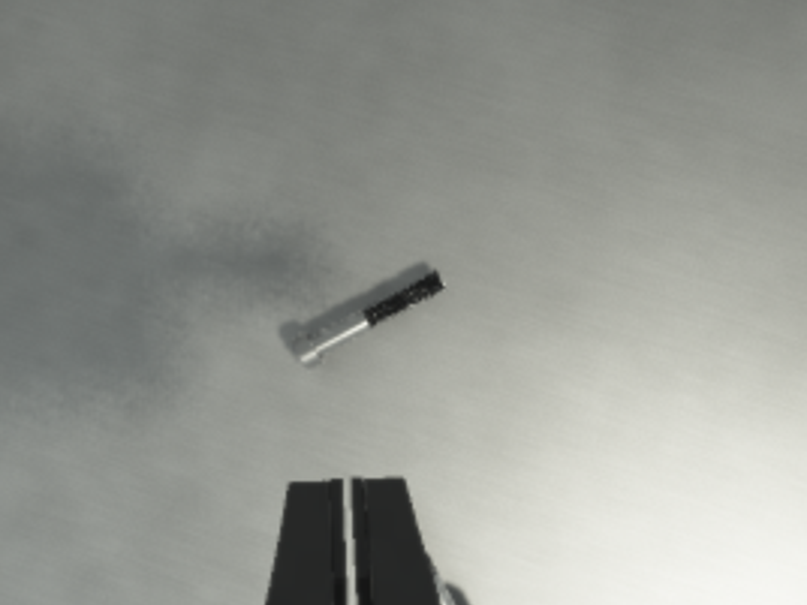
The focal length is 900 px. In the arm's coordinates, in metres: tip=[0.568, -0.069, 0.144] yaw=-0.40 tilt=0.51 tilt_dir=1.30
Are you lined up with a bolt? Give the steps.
Bolt: at (362, 320)
Spot straight below the gripper: (370, 443)
Gap right in the image: about 0.000 m
Gap up in the image: about 0.030 m
Image right, in the arm's axes = (cos(yaw), sin(yaw)) = (cos(-0.40), sin(-0.40)) = (0.921, -0.389)
Image up, in the arm's axes = (-sin(yaw), cos(yaw)) = (0.389, 0.921)
Move = gap right * image right + gap up * image up = 0.000 * (0.921, -0.389) + 0.030 * (0.389, 0.921) = (0.012, 0.028) m
Target = tip + move = (0.568, -0.069) + (0.012, 0.028) = (0.580, -0.041) m
Distance to move = sqrt(0.012^2 + 0.028^2) = 0.030 m
Lined up (within 0.02 m)? 0.030 >= 0.02, so no
